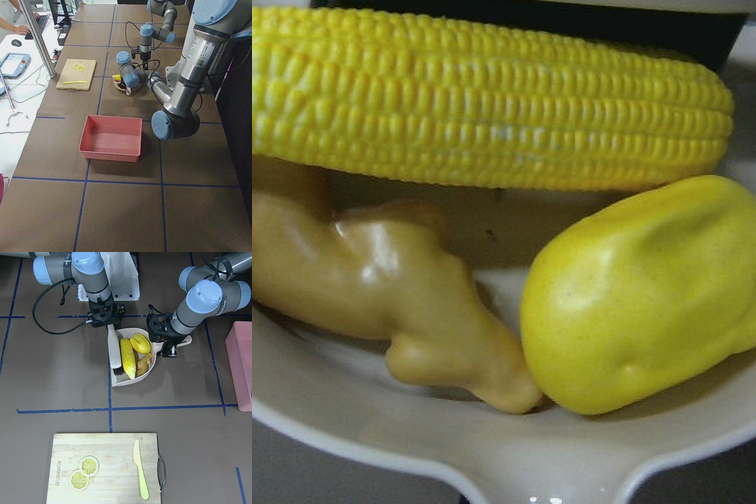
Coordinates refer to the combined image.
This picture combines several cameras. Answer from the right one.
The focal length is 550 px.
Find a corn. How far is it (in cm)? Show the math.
Position in the image: (433, 96)
Edges: (417, 181), (436, 19)
Span in the image = √((436 - 417)² + (181 - 19)²) = 163 px
Real span ≈ 4.5 cm
Distance from the camera = focal length × real span / span in the image = 550 × 4.5 / 163 = 15.2 cm
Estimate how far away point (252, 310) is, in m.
0.166
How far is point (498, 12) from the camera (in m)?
0.166
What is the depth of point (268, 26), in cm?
13.8
